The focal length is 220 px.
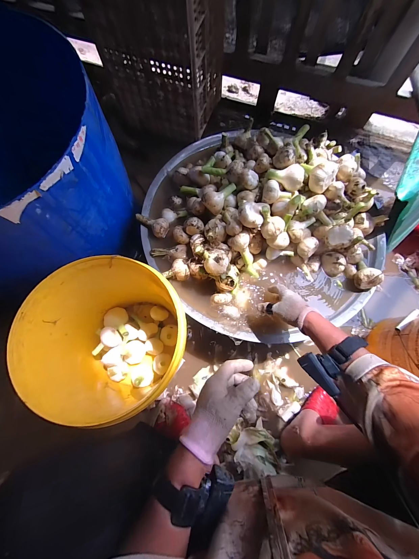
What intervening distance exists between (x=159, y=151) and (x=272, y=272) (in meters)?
0.82

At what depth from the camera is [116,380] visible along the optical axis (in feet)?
2.09

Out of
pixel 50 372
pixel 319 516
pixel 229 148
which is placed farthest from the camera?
pixel 229 148

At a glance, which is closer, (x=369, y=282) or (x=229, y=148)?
(x=369, y=282)

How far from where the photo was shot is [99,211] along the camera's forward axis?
48.8 cm

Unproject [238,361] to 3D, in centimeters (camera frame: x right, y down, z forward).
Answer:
(4.8, 13.4, 36.5)

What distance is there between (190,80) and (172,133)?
0.909 ft

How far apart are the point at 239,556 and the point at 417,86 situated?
1.33m

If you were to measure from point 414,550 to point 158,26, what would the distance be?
1089 mm

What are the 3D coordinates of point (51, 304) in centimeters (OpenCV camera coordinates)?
(-32.4, 5.1, 45.4)

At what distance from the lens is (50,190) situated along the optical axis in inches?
14.09

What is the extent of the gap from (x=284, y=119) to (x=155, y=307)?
40.65 inches

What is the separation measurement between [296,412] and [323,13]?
4.270 ft

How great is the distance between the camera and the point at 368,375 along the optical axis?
1.056 ft

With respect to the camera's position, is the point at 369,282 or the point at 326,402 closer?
the point at 369,282

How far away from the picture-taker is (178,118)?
879 millimetres

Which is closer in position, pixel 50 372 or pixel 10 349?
pixel 10 349

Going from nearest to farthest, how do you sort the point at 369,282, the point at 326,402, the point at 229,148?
the point at 369,282, the point at 326,402, the point at 229,148

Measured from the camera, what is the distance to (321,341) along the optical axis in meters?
0.38

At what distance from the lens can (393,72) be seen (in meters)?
0.77

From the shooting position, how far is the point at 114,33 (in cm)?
66.8

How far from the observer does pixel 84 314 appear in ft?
1.85

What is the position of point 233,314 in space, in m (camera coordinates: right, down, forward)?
(0.060, 0.085, 0.545)
